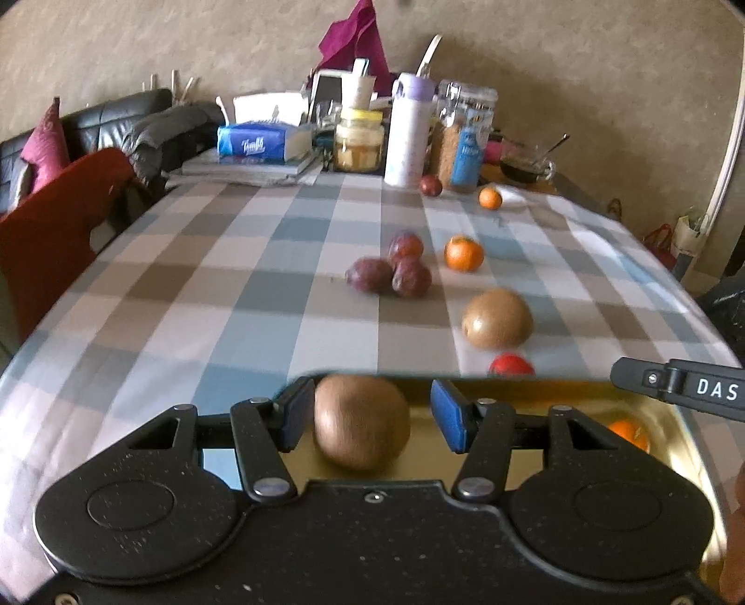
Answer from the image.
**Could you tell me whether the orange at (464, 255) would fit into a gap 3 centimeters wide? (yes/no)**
no

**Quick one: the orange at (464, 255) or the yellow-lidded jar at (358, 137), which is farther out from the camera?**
The yellow-lidded jar is further away.

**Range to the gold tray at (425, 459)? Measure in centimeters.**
Estimated at 19.6 centimeters.

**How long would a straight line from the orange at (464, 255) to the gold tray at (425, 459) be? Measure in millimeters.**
About 222 millimeters, straight-line.

